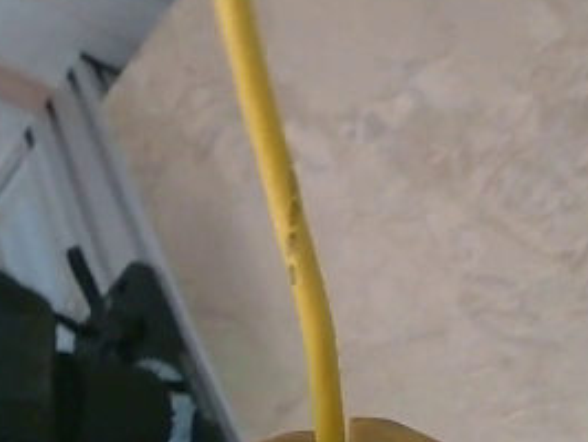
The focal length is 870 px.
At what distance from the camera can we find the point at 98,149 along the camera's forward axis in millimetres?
591

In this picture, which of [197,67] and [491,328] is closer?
[491,328]

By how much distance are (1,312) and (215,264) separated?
0.425 ft

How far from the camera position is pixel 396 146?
39.5 cm

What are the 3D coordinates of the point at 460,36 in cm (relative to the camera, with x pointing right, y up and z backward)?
(7.6, 8.3, -38.6)

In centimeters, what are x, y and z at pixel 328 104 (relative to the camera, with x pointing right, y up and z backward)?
(1.8, 5.9, -43.7)

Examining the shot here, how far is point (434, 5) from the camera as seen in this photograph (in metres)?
0.40

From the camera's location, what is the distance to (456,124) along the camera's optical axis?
0.37m

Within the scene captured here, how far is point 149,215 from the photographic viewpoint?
52.3cm

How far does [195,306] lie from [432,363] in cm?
16.0

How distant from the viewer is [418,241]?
370 mm

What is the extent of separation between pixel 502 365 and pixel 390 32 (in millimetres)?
177

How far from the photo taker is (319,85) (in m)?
0.45

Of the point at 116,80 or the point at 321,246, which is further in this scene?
the point at 116,80

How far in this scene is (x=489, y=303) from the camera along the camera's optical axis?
0.34 metres

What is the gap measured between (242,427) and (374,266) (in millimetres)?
101

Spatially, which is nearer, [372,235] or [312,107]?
[372,235]
